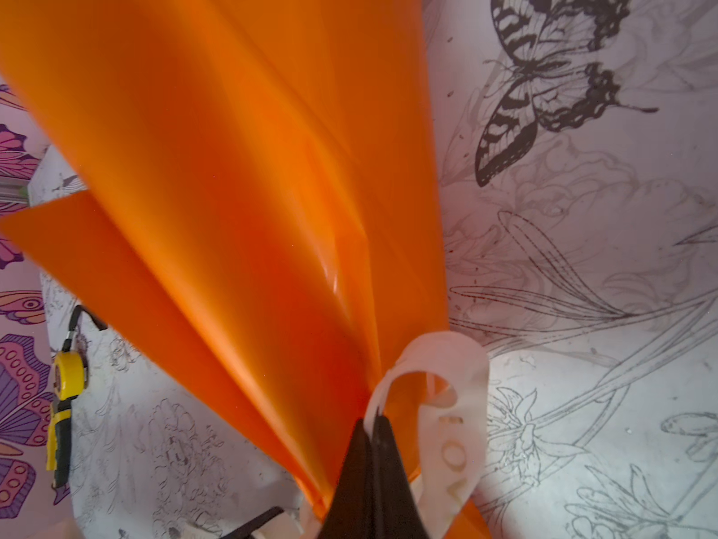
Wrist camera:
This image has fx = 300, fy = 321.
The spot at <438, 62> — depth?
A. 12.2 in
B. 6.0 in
B
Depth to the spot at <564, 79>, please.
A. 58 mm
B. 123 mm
B
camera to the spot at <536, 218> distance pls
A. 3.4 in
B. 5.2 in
B
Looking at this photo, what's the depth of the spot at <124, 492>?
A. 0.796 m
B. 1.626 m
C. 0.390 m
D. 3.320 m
C
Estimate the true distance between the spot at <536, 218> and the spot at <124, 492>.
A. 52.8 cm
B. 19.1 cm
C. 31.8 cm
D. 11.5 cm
A
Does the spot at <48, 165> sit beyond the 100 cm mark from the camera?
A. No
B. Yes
A
